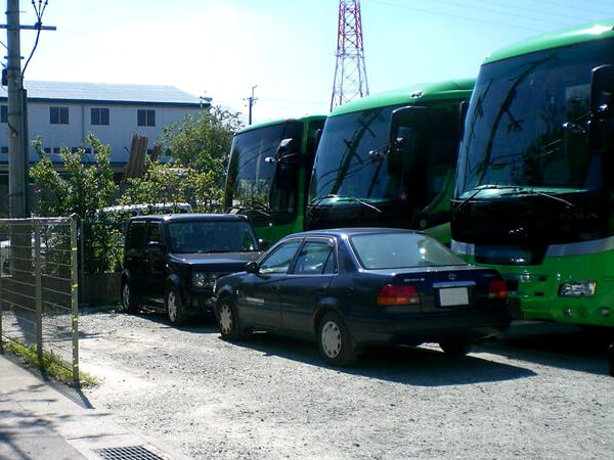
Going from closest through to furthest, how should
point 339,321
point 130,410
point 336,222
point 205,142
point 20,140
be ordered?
point 130,410 < point 339,321 < point 336,222 < point 20,140 < point 205,142

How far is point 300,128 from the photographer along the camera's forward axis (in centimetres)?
1667

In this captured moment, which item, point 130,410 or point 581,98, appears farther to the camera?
point 581,98

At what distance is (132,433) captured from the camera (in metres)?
6.89

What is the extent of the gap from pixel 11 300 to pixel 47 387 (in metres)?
2.98

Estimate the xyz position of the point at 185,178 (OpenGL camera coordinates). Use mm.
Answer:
(-2866, 1221, -20547)

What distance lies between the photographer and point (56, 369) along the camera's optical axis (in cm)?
939

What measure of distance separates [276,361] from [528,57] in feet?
15.6

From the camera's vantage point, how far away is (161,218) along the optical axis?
15.3 metres

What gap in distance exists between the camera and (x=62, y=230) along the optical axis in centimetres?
922

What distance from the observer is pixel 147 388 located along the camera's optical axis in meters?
8.70

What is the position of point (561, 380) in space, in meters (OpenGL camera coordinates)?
(2.55, -1.51, -8.70)

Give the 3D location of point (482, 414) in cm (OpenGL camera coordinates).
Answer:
(146, -154, -724)

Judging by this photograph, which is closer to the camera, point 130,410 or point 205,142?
point 130,410

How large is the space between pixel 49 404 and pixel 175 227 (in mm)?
7304

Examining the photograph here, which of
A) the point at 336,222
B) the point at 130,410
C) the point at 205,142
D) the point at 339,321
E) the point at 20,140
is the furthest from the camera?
the point at 205,142

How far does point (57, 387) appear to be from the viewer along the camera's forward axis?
28.6ft

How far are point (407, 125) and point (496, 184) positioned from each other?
91.9 inches

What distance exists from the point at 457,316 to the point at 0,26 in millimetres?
10940

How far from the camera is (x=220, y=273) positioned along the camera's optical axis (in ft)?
44.9

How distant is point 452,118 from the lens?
13.1 meters

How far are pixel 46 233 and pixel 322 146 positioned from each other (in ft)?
20.0

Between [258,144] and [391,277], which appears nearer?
[391,277]
